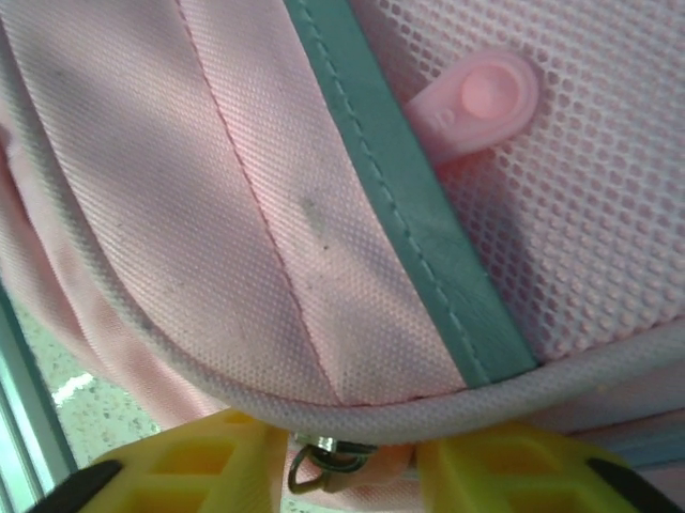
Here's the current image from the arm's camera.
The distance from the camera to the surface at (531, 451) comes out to 0.07 metres.
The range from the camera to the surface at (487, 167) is 0.06 metres.
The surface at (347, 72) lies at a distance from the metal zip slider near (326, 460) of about 0.07 metres.
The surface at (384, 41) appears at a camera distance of 0.06 metres.
